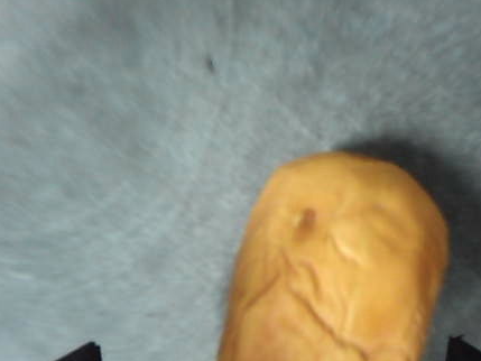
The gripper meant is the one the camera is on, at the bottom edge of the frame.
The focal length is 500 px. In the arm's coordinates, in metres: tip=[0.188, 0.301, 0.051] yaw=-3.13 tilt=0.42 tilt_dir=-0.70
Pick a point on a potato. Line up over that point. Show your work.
Potato: at (326, 327)
Spot straight below the gripper: (277, 357)
Gap right in the picture ≈ 0.015 m
Gap up in the picture ≈ 0.014 m
Picture right, in the arm's axes = (cos(yaw), sin(yaw)) = (cos(-3.13), sin(-3.13)) = (-1.000, -0.012)
Picture up, in the arm's axes = (-sin(yaw), cos(yaw)) = (0.012, -1.000)
Move = gap right × picture right + gap up × picture up = 0.015 × (-1.000, -0.012) + 0.014 × (0.012, -1.000) = (-0.015, -0.014) m
Target = tip + move = (0.188, 0.301) + (-0.015, -0.014) = (0.173, 0.287) m
Length of the move = √((-0.015)² + (-0.014)²) = 0.021 m
Already lined up (within 0.02 m)? 0.021 ≥ 0.02, so no
